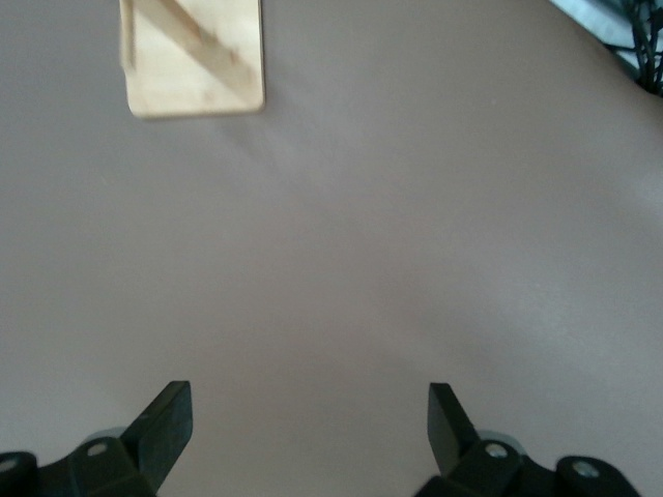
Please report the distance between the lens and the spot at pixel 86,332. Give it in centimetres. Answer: 51.3 centimetres
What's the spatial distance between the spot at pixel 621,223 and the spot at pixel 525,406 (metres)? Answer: 0.239 metres
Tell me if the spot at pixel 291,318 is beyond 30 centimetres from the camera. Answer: yes
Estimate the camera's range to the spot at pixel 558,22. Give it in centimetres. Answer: 42.9 centimetres
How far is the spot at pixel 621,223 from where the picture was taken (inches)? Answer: 17.6 inches
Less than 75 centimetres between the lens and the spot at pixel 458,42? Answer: yes
